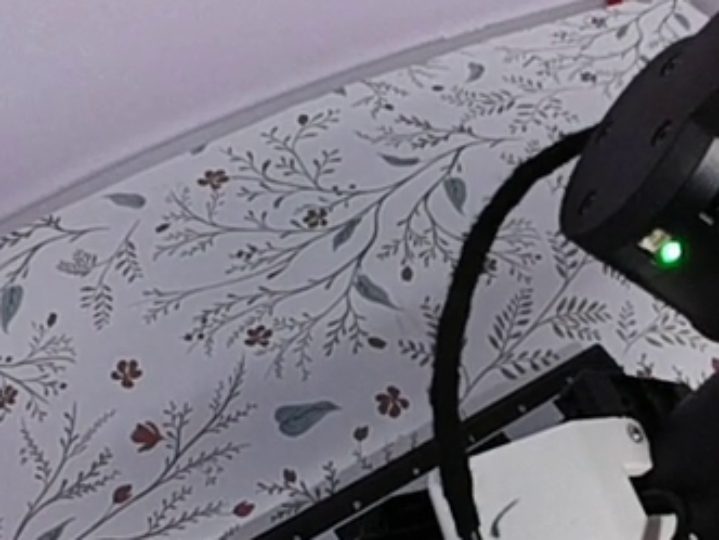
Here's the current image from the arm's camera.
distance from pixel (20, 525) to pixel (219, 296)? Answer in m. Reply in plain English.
Between pixel (20, 525) and pixel (219, 296), the distance is 0.165 m.

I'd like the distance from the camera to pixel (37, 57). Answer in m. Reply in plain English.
Judging by eye, pixel (37, 57) is 0.419 m from the camera.

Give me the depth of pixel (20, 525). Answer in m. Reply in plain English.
The estimated depth of pixel (20, 525) from the camera is 0.326 m.

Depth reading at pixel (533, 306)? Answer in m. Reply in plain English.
From where the picture was taken, pixel (533, 306) is about 0.411 m away.

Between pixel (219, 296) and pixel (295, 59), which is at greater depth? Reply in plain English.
Between pixel (219, 296) and pixel (295, 59), the more distant from the lens is pixel (295, 59).

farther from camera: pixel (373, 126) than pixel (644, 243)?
Yep.

